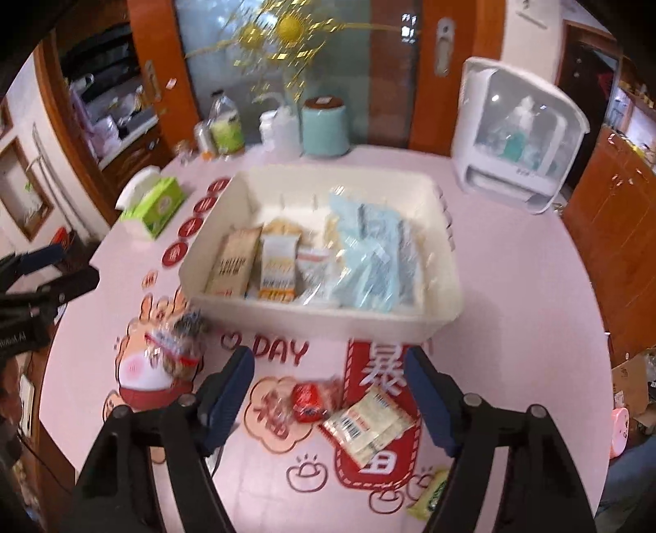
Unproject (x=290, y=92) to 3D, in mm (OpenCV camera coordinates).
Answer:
(-97, -484, 500)

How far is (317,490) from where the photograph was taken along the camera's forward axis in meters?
0.201

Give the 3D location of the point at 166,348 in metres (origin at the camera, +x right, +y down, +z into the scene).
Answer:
(-0.197, 0.080, 0.251)

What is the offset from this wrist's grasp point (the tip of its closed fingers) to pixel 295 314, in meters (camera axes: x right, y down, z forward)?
(-0.034, -0.005, 0.112)

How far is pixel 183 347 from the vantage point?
26.3 cm

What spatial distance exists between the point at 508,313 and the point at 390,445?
0.254m

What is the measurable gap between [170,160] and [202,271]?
163.0 centimetres

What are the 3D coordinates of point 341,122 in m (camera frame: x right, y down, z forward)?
(0.028, -0.353, 0.471)

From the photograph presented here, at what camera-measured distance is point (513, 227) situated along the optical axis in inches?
15.89

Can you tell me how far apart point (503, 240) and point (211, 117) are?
714 millimetres

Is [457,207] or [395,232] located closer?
[395,232]

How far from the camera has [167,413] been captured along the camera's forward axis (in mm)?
62

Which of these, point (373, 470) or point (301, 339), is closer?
point (373, 470)

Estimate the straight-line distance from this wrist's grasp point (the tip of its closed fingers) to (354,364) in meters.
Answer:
0.168

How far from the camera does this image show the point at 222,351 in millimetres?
295

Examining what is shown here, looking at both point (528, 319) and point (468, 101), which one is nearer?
point (528, 319)

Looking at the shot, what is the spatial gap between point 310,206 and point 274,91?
39.8 centimetres

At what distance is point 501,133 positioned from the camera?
1.100 feet

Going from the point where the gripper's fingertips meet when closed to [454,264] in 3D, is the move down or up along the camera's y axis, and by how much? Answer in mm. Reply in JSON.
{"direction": "up", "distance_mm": 56}

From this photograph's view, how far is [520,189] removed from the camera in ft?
1.281

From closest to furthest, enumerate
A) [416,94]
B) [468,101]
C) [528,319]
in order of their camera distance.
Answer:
[528,319]
[468,101]
[416,94]

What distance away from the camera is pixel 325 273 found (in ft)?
0.942

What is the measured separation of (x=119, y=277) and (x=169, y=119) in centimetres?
55.1

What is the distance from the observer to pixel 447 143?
0.529m

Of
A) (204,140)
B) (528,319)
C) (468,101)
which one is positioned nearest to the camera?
(528,319)

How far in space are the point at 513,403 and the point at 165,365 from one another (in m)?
0.452

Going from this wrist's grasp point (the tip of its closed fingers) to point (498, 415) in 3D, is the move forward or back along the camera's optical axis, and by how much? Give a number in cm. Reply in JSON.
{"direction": "back", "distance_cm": 6.8}
